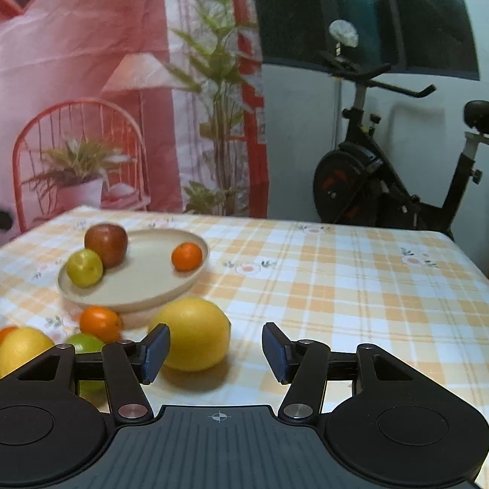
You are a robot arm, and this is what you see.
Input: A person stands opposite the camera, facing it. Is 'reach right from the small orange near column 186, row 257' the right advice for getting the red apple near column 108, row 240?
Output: yes
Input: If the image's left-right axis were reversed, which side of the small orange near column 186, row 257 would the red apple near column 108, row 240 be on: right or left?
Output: right
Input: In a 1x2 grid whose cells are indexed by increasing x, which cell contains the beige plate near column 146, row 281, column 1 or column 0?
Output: column 0
